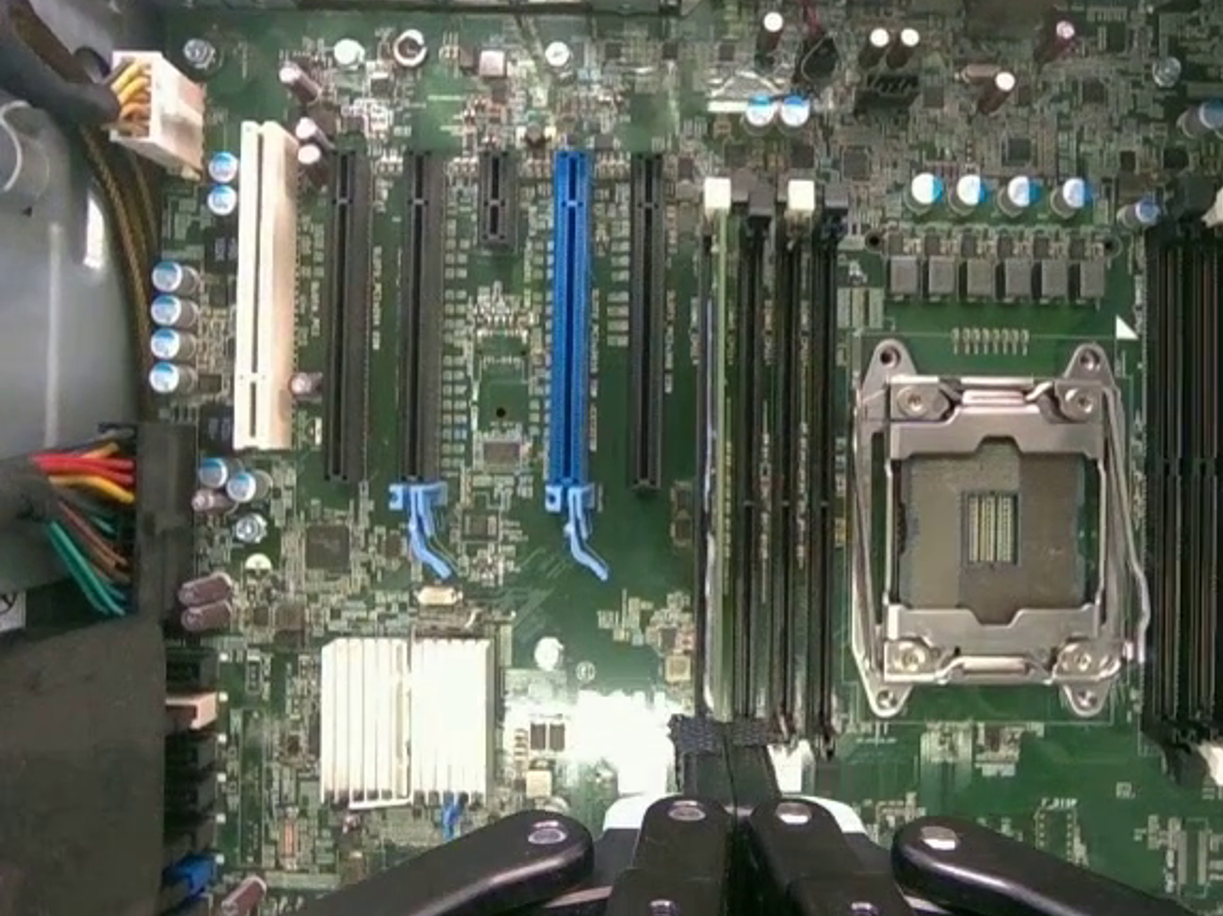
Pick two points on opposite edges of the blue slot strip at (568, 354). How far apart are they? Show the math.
Physical size ≈ 10.9 cm
Edges: (559, 152), (578, 560)
Size in pixels = sqrt((578 - 559)^2 + (560 - 152)^2) = 408 px
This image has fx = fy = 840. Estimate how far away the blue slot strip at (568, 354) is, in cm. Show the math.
Distance from the camera = focal length * physical size / size in pixels = 840 * 10.9 / 408 = 22.4 cm
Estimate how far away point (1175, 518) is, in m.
0.233
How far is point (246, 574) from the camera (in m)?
0.233
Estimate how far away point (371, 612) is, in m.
0.233
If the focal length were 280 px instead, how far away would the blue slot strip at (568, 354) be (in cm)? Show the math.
Distance from the camera = focal length * physical size / size in pixels = 280 * 10.9 / 408 = 7.5 cm
